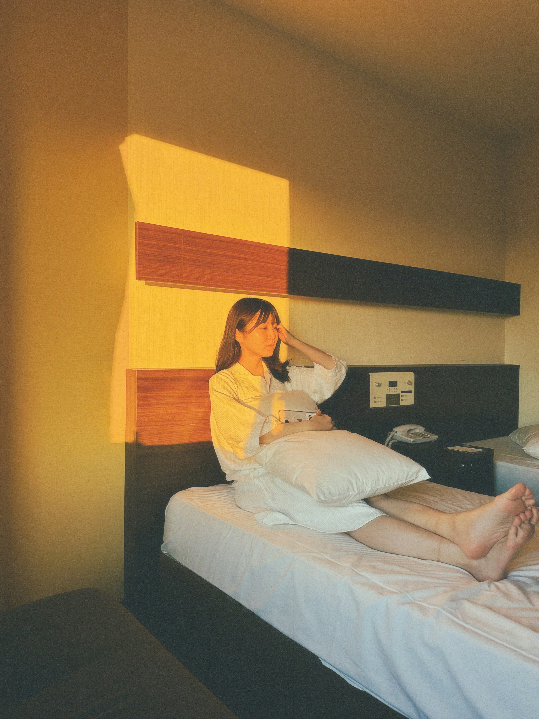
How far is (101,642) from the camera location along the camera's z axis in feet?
3.53

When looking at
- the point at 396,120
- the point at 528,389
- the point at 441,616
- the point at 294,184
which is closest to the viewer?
the point at 441,616

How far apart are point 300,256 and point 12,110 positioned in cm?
127

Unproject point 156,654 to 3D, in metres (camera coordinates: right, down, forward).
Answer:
(-0.24, 0.63, 1.05)

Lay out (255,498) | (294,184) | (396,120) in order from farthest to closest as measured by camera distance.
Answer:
(396,120), (294,184), (255,498)

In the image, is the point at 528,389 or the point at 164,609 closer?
the point at 164,609

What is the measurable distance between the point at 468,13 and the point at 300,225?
3.75 ft

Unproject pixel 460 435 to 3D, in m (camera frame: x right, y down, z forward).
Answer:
(1.13, 0.45, 2.91)

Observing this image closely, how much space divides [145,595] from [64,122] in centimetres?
181

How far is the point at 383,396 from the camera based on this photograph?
2541mm

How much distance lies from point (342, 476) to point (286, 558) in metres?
0.28

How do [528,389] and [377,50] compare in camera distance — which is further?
[528,389]

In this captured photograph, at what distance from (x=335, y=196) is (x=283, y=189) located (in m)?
0.34

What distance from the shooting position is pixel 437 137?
3.05 meters

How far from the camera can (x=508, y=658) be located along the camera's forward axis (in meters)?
0.89

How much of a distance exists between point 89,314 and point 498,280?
2.78m

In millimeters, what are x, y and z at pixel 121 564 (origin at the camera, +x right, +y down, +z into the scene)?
(-588, 814, 1960)

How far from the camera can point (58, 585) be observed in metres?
1.82

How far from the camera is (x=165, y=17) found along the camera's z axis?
198cm

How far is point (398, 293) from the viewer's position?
2.73 m

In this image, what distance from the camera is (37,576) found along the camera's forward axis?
5.81 ft

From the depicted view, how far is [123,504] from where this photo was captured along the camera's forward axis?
6.47ft

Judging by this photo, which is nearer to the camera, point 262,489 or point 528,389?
point 262,489
